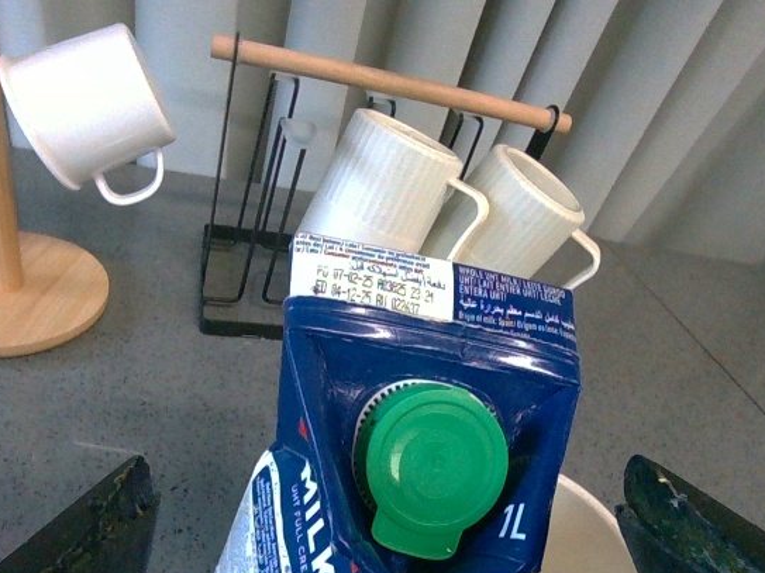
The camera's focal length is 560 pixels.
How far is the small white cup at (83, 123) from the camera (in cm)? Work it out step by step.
Physical span ≈ 7.0 cm
Endpoints: (31, 145), (157, 94)
Span in pixels = sqrt((157 - 31)^2 + (145 - 94)^2) = 136 px
Distance = focal length * physical span / span in pixels = 560 * 7.0 / 136 = 28.8 cm
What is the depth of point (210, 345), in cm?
39.2
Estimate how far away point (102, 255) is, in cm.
43.8
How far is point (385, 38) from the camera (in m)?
0.537
